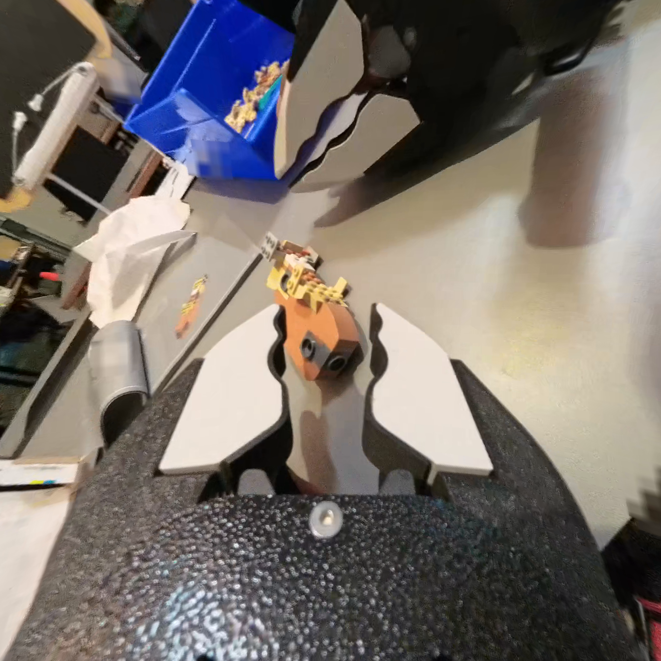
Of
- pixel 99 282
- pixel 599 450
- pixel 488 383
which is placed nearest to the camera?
pixel 599 450

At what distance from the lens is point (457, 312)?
0.137 m

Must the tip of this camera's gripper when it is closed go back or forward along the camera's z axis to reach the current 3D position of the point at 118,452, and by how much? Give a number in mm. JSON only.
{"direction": "back", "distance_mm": 79}

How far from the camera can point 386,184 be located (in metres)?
0.196

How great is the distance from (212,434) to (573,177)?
0.590 ft

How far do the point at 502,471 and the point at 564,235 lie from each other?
0.115 metres

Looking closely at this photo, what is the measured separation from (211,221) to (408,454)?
1.247ft

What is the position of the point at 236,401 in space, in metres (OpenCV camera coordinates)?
(-0.026, 0.020, 0.076)

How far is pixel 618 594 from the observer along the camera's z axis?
0.082 m

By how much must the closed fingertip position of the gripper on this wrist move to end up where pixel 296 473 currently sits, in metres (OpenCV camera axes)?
(-0.018, 0.092, 0.014)

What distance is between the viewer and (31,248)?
4.241 meters

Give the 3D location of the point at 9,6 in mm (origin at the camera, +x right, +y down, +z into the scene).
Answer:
(-416, -419, 359)

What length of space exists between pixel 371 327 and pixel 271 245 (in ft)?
0.334

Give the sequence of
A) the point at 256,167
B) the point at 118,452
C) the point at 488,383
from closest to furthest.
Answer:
the point at 118,452, the point at 488,383, the point at 256,167

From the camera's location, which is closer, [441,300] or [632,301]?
[632,301]

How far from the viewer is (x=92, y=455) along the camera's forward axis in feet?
0.939

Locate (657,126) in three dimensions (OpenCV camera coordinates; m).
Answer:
(0.136, -0.085, 0.115)

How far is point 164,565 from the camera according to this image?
4.4 centimetres

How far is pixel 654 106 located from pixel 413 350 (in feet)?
0.497

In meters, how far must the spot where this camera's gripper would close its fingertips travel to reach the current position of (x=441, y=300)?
0.058

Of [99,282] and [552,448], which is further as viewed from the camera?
[99,282]

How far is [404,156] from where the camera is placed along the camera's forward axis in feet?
0.546

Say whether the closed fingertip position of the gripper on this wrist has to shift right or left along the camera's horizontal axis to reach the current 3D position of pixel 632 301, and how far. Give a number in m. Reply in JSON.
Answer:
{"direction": "right", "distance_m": 0.111}

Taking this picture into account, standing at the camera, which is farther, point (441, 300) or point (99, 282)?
point (99, 282)

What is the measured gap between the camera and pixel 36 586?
0.250m

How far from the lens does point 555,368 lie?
108 mm

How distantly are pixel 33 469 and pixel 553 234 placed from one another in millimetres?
479
